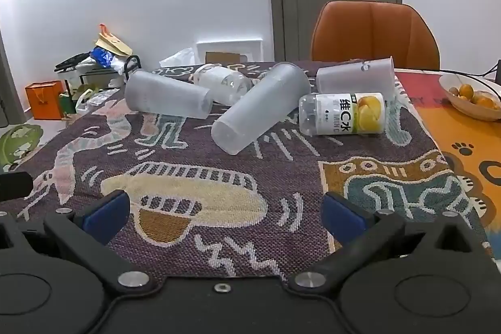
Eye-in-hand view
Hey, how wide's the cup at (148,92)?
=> 6.6 cm
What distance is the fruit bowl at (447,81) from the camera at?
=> 52.8 cm
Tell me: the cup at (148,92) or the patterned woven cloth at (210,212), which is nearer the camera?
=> The patterned woven cloth
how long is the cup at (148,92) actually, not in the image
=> 16.3 cm
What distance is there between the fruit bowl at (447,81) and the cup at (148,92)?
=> 63.7 cm
